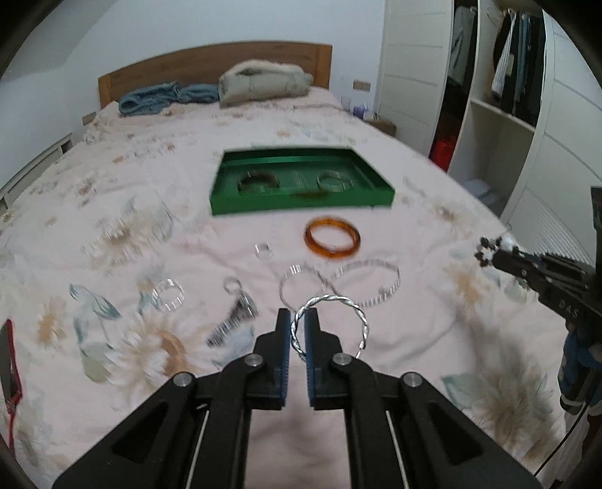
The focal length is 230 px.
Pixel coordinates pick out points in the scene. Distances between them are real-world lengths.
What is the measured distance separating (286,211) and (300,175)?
0.430 ft

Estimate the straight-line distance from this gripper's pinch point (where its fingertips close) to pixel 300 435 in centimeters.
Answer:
11.0

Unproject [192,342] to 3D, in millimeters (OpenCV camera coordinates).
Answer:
(-99, 84, 190)

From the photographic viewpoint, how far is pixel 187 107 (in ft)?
3.521

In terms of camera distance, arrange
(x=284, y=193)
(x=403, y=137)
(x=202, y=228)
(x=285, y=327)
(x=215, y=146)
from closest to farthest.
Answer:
(x=285, y=327) < (x=202, y=228) < (x=284, y=193) < (x=215, y=146) < (x=403, y=137)

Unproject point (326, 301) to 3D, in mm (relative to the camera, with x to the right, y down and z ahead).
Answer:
(30, 51, 238)

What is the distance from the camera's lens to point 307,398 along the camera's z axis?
0.164m

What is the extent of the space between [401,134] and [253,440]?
1.932m

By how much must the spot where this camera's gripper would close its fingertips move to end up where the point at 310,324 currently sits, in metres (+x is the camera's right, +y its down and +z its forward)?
(0.006, -0.002, -0.027)

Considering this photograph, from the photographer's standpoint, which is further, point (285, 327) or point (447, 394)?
point (447, 394)

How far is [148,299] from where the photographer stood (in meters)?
0.216

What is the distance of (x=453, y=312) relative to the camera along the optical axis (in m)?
0.226

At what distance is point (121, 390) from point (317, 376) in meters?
0.200

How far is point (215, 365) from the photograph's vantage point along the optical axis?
0.177 metres

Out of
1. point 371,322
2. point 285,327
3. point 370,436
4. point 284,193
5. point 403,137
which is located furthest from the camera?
point 403,137

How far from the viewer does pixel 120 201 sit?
35.7 centimetres

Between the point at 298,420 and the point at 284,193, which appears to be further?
the point at 284,193

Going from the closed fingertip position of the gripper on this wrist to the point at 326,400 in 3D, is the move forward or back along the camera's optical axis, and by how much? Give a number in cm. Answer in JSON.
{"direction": "back", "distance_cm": 6.4}

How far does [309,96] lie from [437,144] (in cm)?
91.3

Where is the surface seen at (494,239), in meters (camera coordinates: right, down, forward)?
(0.385, -0.028, 0.333)

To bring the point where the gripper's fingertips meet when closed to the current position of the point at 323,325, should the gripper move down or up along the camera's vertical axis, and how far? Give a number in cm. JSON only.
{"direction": "down", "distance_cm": 3.5}

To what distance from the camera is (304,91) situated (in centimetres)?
113.0

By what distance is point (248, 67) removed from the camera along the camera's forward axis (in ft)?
3.449

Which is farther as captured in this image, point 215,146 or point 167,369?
point 215,146

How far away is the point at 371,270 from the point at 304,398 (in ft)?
0.552

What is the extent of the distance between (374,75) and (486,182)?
1295 millimetres

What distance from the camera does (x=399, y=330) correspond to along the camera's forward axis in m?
0.213
